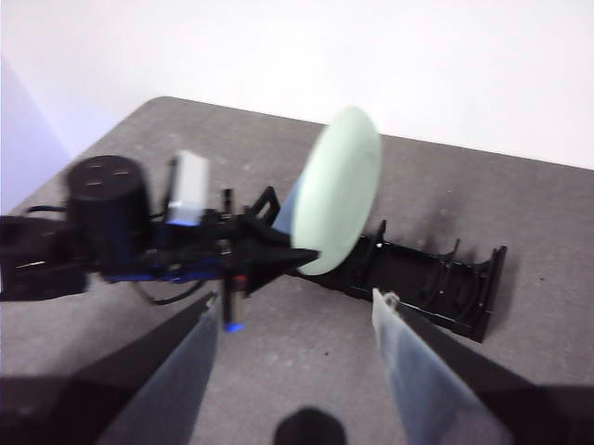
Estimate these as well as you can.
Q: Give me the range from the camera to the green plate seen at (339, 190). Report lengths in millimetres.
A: 441 millimeters.
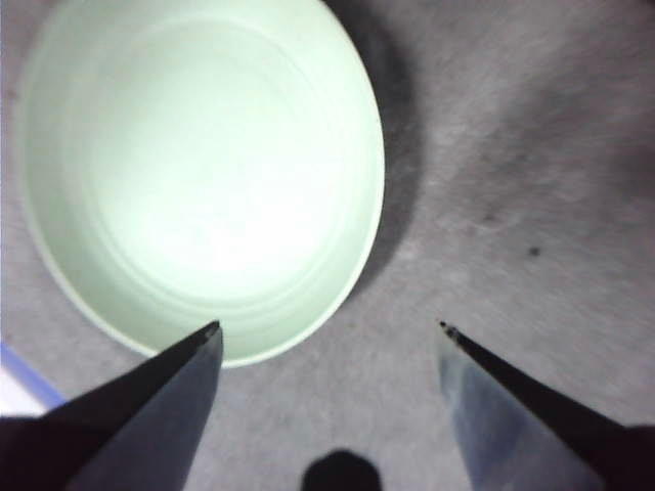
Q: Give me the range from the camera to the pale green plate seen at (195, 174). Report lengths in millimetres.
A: 243 millimeters.
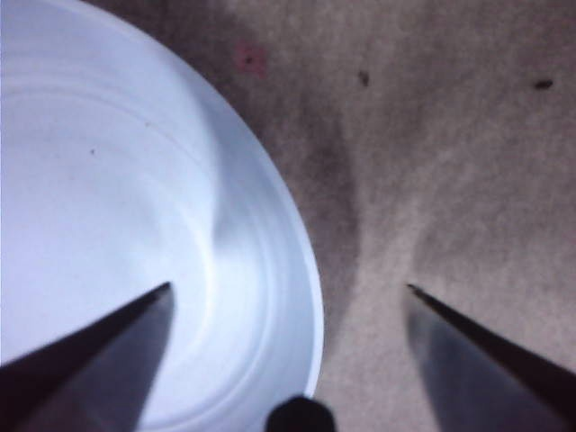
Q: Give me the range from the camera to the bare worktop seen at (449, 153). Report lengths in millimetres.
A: 137 millimeters.
